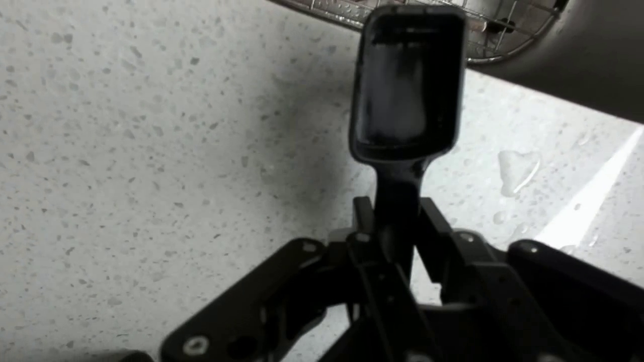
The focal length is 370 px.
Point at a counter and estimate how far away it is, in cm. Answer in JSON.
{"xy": [150, 151], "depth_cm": 16.0}
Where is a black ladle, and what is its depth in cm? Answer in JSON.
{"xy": [410, 95], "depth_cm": 13.2}
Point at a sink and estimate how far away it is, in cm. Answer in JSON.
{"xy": [594, 65], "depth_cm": 33.6}
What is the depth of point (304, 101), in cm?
16.3
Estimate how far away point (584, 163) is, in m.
0.199
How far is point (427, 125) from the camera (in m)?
0.136
